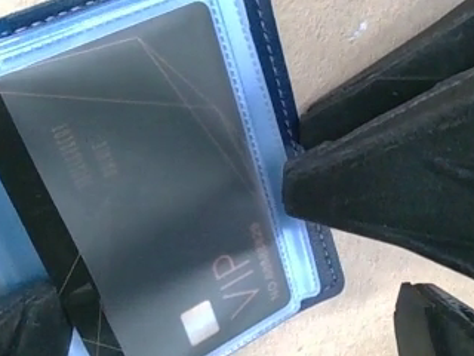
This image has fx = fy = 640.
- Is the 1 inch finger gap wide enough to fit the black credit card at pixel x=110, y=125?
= no
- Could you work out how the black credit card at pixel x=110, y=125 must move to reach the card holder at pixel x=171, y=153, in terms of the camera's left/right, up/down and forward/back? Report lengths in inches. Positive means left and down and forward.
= -0.5, 0.2, 0.3
